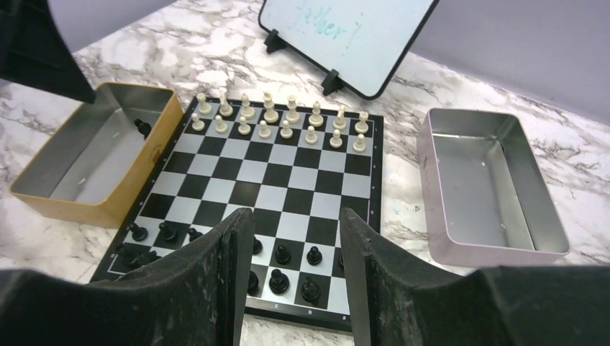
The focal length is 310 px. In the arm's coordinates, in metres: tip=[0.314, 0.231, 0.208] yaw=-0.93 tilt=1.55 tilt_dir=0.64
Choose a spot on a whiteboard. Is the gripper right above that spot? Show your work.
Whiteboard: at (345, 29)
Spot straight below the gripper: (300, 315)
Offset right in the picture ≈ 0.063 m
Offset up in the picture ≈ 0.379 m
Picture right, in the arm's axes = (cos(yaw), sin(yaw)) = (cos(-0.93), sin(-0.93)) = (0.598, -0.802)
Picture up, in the arm's axes = (-sin(yaw), cos(yaw)) = (0.802, 0.598)
Move = offset right * picture right + offset up * picture up = 0.063 * (0.598, -0.802) + 0.379 * (0.802, 0.598) = (0.342, 0.176) m
Goal = tip + move = (0.314, 0.231) + (0.342, 0.176) = (0.656, 0.407) m
Length of the move = sqrt(0.342^2 + 0.176^2) = 0.385 m
Lined up (within 0.02 m)? 0.385 >= 0.02, so no
